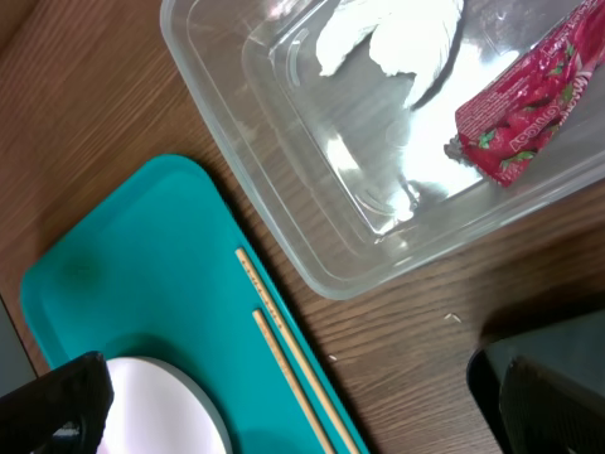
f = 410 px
Which horizontal side of the wooden stick at (x=270, y=303) does the robot's hand occupy in the photo?
[A] right
[B] left
A
In the photo, do the fingertips sit to the right or to the left of the white tissue at (x=412, y=25)?
[A] right
[B] left
B
Toward which side of the image, left or right, must the red wrapper at (x=511, y=119) move to be horizontally centred?
[A] right
[B] left
B
In comparison to the wooden stick at (x=270, y=303), how is the red wrapper at (x=511, y=119) placed relative to the camera: farther or closer?
[A] farther
[B] closer
B
Should the red wrapper at (x=511, y=119) go down or up in the frame in order to reach the white tissue at (x=412, y=25)?
[A] up
[B] down
A
In this photo, which way must the wooden stick at (x=270, y=303) travel vertically to reach the red wrapper at (x=511, y=119): up or down?
[A] down
[B] up
B
